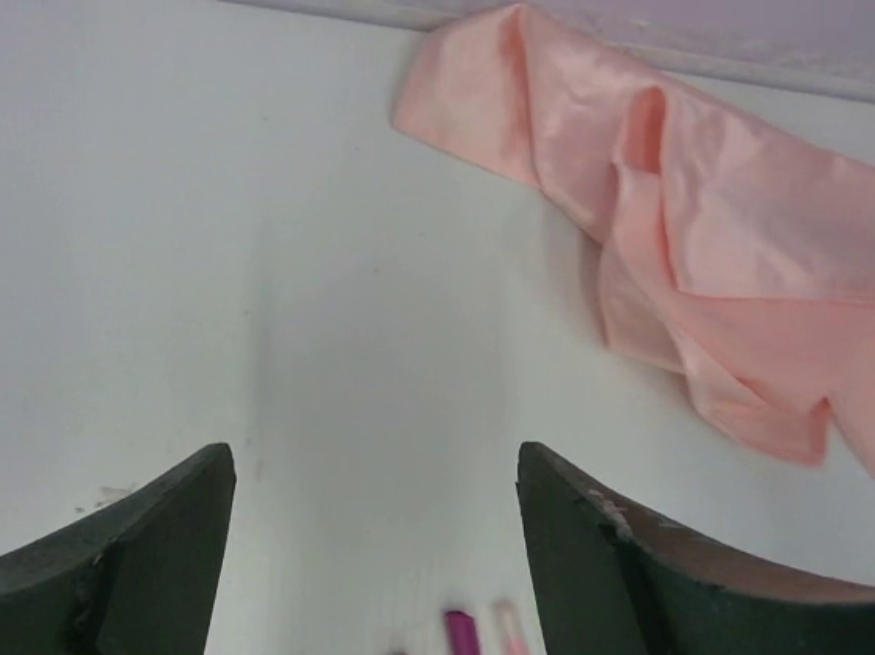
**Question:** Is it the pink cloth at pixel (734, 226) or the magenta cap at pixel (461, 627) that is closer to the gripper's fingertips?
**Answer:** the magenta cap

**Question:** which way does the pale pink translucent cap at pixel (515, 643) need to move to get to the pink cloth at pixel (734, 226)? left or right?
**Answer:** right

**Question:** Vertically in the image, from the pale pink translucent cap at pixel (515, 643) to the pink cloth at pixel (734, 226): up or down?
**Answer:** up

